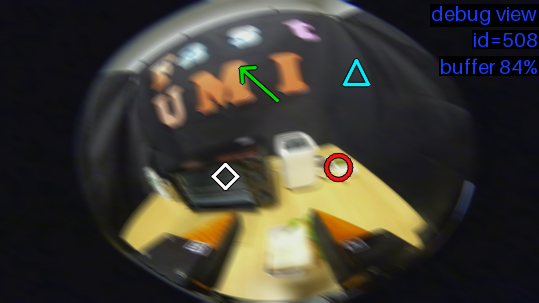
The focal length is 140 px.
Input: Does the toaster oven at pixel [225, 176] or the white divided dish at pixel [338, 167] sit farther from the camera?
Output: the toaster oven
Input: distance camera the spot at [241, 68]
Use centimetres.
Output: 60 centimeters
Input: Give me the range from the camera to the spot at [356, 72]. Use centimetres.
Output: 56 centimeters
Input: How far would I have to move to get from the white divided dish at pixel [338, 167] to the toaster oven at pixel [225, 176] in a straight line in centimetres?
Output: 44 centimeters
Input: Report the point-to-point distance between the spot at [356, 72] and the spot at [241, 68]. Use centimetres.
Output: 69 centimeters
